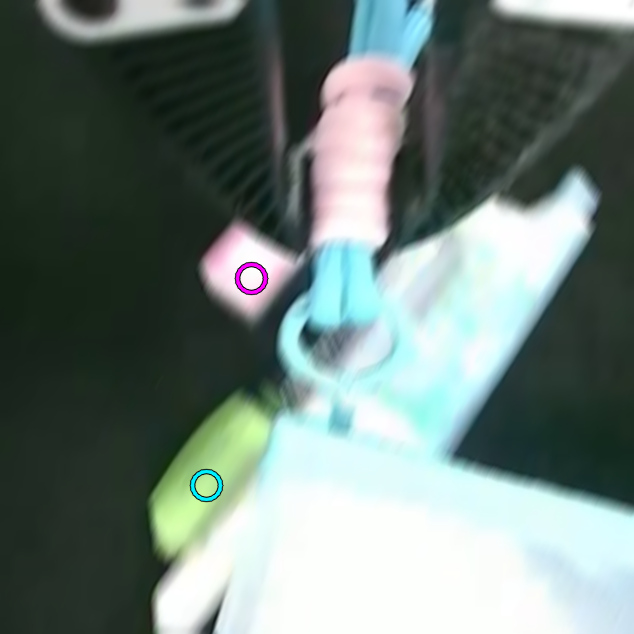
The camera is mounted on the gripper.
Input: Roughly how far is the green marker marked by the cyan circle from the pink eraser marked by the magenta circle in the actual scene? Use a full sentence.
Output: Measured in 3D, the distance from the green marker marked by the cyan circle to the pink eraser marked by the magenta circle is 5.6 cm.
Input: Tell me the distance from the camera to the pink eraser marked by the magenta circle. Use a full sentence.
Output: Measured from the camera, the pink eraser marked by the magenta circle is 18.9 cm away.
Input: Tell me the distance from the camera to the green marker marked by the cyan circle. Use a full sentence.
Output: The camera is separated from the green marker marked by the cyan circle by 17.9 cm.
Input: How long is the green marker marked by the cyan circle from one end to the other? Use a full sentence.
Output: The span of the green marker marked by the cyan circle along its longest direction is 4.5 cm.
